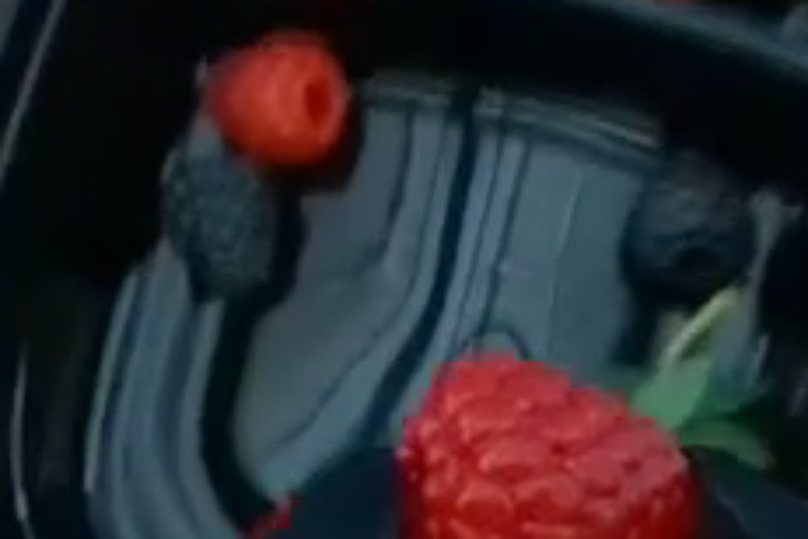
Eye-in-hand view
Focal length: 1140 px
Q: Would the small red berry @ [281, 96] be narrow enough to fit between fingers spread 0.01 m apart?
A: No
Q: In the picture, would the small red berry @ [281, 96] be moved right or left to get to the red raspberry @ [533, 491]?
A: Right
Q: Which direction in the image, down or up, should the small red berry @ [281, 96] be moved toward the red raspberry @ [533, 491]?
A: Down
Q: Depth relative to the camera, the small red berry @ [281, 96] vs the red raspberry @ [533, 491]: closer or farther?
A: Farther
